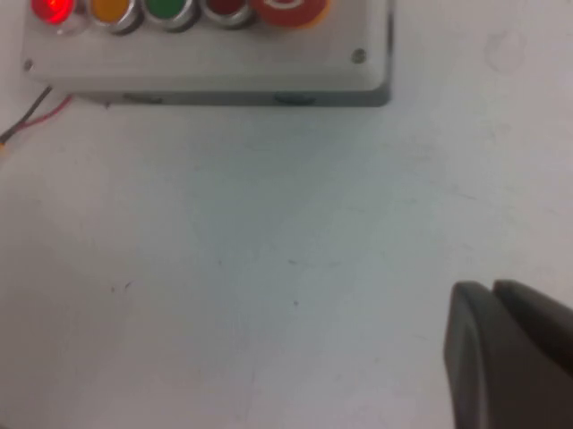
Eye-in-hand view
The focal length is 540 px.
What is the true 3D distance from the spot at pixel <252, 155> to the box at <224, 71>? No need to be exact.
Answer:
The distance is about 3 inches.
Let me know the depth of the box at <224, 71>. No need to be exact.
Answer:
Roughly 11 inches from the viewpoint.
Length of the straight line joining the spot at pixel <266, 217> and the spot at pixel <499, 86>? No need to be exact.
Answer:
Best guess: 6 inches.
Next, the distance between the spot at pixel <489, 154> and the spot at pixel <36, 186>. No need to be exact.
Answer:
Best guess: 12 inches.
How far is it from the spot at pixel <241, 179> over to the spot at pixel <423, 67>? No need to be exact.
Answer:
I'd say 5 inches.
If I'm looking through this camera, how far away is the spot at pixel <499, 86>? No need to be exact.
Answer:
Roughly 11 inches.
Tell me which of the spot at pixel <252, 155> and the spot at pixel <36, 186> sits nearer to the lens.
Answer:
The spot at pixel <252, 155>.
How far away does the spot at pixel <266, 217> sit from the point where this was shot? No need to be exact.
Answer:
The camera is 13 inches from the spot at pixel <266, 217>.
